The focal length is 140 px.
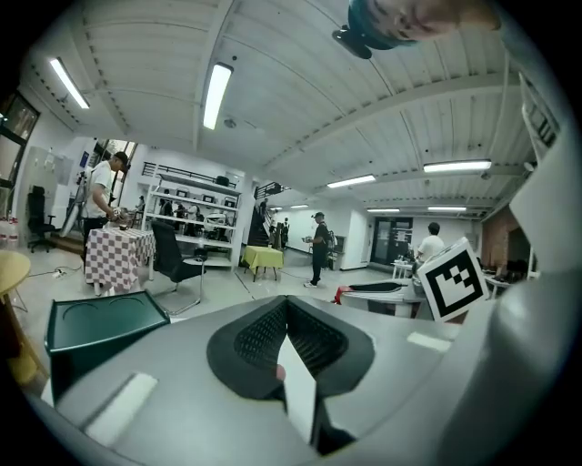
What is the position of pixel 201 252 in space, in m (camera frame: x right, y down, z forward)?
(-1.979, 0.505, 2.832)

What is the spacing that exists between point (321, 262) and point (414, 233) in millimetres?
4827

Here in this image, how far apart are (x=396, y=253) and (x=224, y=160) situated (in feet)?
23.405

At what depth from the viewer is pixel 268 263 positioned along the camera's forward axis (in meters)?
2.720

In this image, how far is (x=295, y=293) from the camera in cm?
246.7

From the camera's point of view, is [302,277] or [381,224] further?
[381,224]

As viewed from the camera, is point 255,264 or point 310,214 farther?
point 310,214

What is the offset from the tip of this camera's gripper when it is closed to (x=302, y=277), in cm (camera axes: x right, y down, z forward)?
(37.8, 118.1, 340.8)

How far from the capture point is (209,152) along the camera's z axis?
9.733 feet

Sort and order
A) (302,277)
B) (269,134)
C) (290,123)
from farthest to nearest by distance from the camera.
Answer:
1. (302,277)
2. (269,134)
3. (290,123)

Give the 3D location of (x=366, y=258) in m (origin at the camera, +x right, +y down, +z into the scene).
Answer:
(3.514, 1.234, 5.624)

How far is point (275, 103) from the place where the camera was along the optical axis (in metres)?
1.586

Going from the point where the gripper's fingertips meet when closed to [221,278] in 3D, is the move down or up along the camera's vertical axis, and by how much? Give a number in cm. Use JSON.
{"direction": "down", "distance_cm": 88.9}

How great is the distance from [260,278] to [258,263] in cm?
50.9

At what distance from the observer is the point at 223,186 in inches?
107.38

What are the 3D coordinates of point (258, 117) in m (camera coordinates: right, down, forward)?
(-0.491, -1.911, 1.916)

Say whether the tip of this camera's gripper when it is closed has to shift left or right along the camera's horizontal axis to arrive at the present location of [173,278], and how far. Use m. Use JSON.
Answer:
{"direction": "left", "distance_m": 1.192}

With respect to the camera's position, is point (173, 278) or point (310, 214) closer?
point (173, 278)

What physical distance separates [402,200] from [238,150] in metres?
5.620

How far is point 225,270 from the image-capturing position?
295.5 cm

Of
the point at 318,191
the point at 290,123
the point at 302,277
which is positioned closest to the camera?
the point at 290,123

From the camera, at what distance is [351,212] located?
4.966 metres

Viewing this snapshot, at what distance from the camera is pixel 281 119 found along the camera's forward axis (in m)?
1.921

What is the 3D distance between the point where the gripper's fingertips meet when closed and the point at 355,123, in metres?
2.308

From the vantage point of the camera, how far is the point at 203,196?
2.647 meters

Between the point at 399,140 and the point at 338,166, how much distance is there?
1.552 meters

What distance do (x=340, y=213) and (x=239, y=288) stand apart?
451.8 centimetres
